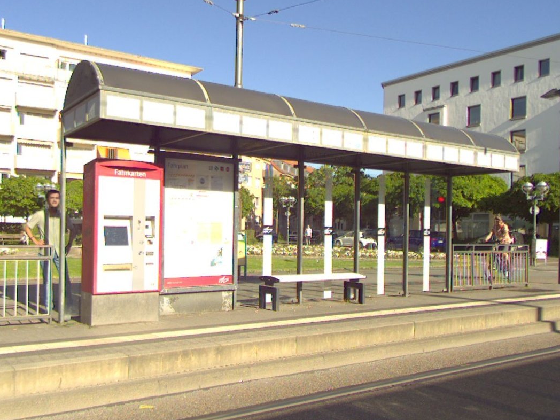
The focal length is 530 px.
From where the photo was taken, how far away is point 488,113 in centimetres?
5423

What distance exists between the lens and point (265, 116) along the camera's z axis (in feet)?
21.5

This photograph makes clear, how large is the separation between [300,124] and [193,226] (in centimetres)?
200

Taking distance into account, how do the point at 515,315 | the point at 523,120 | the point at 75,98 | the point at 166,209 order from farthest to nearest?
the point at 523,120 → the point at 515,315 → the point at 166,209 → the point at 75,98

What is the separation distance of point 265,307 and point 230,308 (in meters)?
0.59

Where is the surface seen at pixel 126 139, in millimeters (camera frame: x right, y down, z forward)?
(-2034, -897, 6777)

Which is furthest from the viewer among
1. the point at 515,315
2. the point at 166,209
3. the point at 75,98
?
the point at 515,315

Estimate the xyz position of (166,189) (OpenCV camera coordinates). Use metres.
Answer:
(-1.56, -0.27, 7.09)

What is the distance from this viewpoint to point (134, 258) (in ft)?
20.6

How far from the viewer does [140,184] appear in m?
6.32

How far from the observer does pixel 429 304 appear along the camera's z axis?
27.0 ft

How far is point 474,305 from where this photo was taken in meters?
8.38

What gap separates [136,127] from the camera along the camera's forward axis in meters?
6.87

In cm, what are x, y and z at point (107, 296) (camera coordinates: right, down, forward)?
(-207, 100, 605)

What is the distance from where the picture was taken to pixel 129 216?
6271 millimetres

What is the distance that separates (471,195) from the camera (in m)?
43.3

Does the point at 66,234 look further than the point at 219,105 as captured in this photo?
Yes

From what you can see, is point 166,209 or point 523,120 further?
point 523,120

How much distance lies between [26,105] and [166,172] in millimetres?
45719

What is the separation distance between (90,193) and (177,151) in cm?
155

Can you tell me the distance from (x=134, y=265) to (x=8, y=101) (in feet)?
152

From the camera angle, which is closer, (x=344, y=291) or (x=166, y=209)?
(x=166, y=209)

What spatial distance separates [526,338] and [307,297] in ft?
10.5
